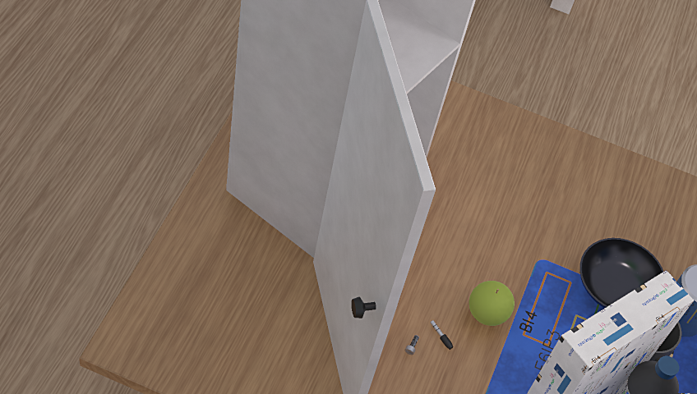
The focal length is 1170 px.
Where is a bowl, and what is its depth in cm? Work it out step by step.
Position in the image: (616, 269)
Endpoints: (583, 285), (643, 247)
Apparent span = √((643 - 583)² + (285 - 247)²) = 71 px
True span ≈ 12.2 cm
Distance from the camera = focal length · true span / apparent span = 1170 · 12.2 / 71 = 201.0 cm
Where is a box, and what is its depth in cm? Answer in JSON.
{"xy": [614, 341], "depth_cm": 151.5}
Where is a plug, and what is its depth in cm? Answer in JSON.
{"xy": [442, 336], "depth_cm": 179.8}
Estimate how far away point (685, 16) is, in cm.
339.6
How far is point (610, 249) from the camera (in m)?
1.919
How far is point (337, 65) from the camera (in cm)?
150.3
